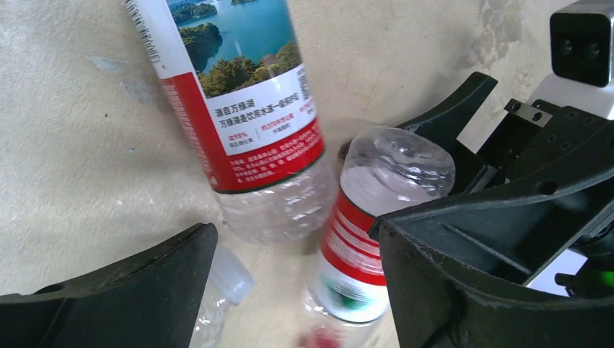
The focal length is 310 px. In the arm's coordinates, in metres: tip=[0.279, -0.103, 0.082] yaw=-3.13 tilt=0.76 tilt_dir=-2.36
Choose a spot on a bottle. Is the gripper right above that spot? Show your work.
Bottle: at (222, 48)
Where the gripper would land: (288, 221)
Error right in the picture ≈ -0.026 m
Error up in the picture ≈ 0.078 m
Picture right, in the arm's axes = (cos(yaw), sin(yaw)) = (cos(-3.13), sin(-3.13)) = (-1.000, -0.012)
Picture up, in the arm's axes = (-sin(yaw), cos(yaw)) = (0.012, -1.000)
Move = error right × picture right + error up × picture up = -0.026 × (-1.000, -0.012) + 0.078 × (0.012, -1.000) = (0.027, -0.078) m
Goal = tip + move = (0.279, -0.103) + (0.027, -0.078) = (0.306, -0.181) m
Length of the move = √(0.027² + (-0.078)²) = 0.083 m
Lined up (within 0.02 m)? 0.083 ≥ 0.02, so no
